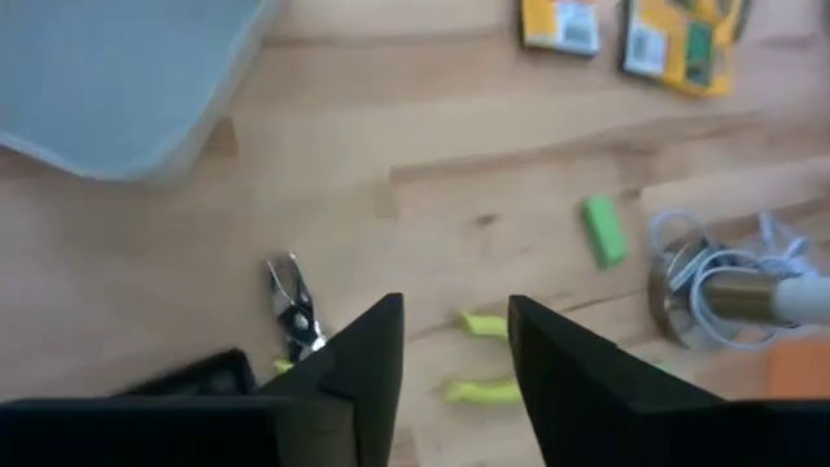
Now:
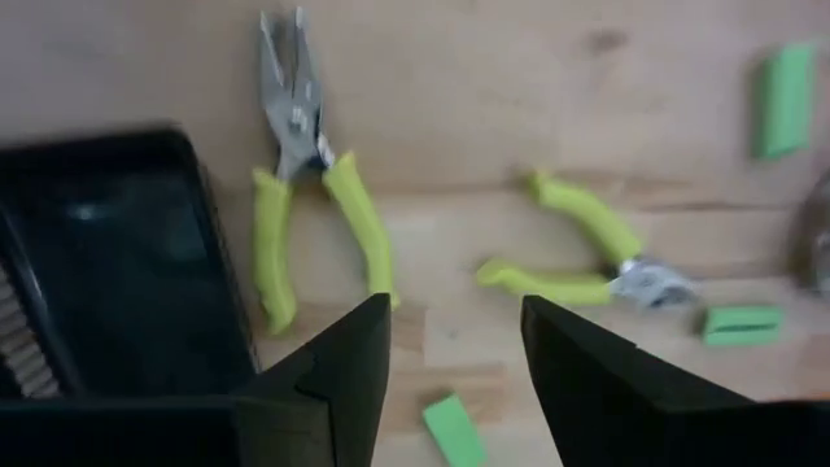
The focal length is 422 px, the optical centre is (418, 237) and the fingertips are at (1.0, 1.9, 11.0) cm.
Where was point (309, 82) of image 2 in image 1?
[303, 292]
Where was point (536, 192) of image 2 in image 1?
[467, 325]
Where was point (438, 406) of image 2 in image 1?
out of view
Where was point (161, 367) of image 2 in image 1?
out of view
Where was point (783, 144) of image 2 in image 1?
[615, 254]
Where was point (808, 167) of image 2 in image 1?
[637, 265]
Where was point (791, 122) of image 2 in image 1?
[614, 239]
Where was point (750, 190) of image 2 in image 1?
[609, 286]
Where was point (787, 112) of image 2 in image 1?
[608, 235]
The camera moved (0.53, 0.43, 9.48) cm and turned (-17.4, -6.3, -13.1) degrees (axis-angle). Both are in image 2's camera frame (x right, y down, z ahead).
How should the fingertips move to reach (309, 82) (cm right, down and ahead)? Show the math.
In image 1: (303, 292)
Lens distortion: small
Corrected for the turn = (303, 292) rotated by (17.4, 6.3, 13.1) degrees = (356, 142)
Disparity in y = 142 - 82 = 60 px
Pixels from centre = 142 - 237 = -95 px
Depth = (focal length × move down - pixels from centre × move ahead) / disparity = (422 × 0.43 - (-95) × 9.48) / 60 = (181.46 - (-900.6)) / 60 = 1082.06 / 60 = 18.0 cm
Right of the camera = (x - centre x) × depth / focal length = (309 - 418) × 18.0 / 422 = -4.6 cm
Down from the camera = (y - centre y) × depth / focal length = (82 - 237) × 18.0 / 422 = -6.6 cm
Offset = (right, down, depth) - fingertips = (-4.6, -6.6, 18.0) - (1.0, 1.9, 11.0) = (-5.6, -8.5, 7.0) cm
Between the fingers? no
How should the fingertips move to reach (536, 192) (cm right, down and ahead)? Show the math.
In image 1: (467, 325)
Lens distortion: small
Corrected for the turn = (467, 325) rotated by (17.4, 6.3, 13.1) degrees = (507, 211)
Disparity in x = 507 - 536 = -29 px
Pixels from centre = 507 - 418 = 89 px
Depth = (focal length × move right - pixels from centre × move ahead) / disparity = (422 × 0.53 - 89 × 9.48) / (-29) = (223.66 - 843.72) / (-29) = -620.06 / (-29) = 21.4 cm
Right of the camera = (x - centre x) × depth / focal length = (536 - 418) × 21.4 / 422 = 6.0 cm
Down from the camera = (y - centre y) × depth / focal length = (192 - 237) × 21.4 / 422 = -2.3 cm
Offset = (right, down, depth) - fingertips = (6.0, -2.3, 21.4) - (1.0, 1.9, 11.0) = (5.0, -4.2, 10.4) cm
Between the fingers? no
